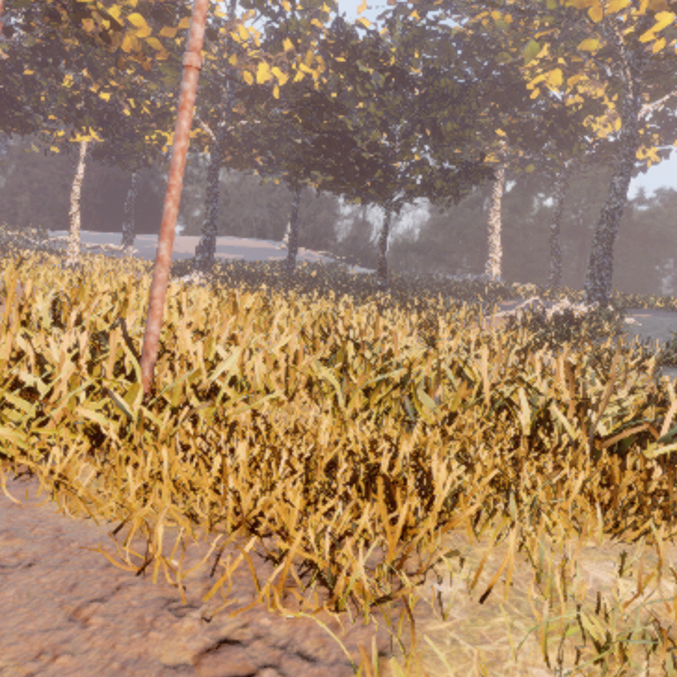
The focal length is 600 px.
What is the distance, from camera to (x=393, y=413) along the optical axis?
7535 mm

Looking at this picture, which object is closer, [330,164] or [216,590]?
[216,590]

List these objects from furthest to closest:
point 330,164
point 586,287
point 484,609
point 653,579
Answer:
point 330,164 → point 586,287 → point 653,579 → point 484,609

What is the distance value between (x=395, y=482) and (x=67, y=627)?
239cm

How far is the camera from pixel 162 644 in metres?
3.27

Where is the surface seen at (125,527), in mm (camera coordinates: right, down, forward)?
(-1541, 1348, 4521)

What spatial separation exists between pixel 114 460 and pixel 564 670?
11.8ft

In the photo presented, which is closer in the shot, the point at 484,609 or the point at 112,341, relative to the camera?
the point at 484,609

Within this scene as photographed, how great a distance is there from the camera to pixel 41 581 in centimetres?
374

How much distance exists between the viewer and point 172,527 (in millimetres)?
4526

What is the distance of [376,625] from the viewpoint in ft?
10.9

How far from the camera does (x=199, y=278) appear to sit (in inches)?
1747

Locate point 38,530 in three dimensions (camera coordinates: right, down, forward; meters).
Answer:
(-2.11, 1.33, 4.40)

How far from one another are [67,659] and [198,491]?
1.90m

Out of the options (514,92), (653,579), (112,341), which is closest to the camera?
(653,579)

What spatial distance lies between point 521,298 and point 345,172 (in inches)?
759

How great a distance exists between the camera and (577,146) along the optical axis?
43573 millimetres

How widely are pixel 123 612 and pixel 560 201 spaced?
5242cm

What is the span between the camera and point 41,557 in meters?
4.00

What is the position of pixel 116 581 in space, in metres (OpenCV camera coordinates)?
(-1.34, 1.45, 3.80)

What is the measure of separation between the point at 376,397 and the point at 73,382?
3660 millimetres

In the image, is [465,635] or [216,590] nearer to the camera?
[465,635]

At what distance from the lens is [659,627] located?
320cm
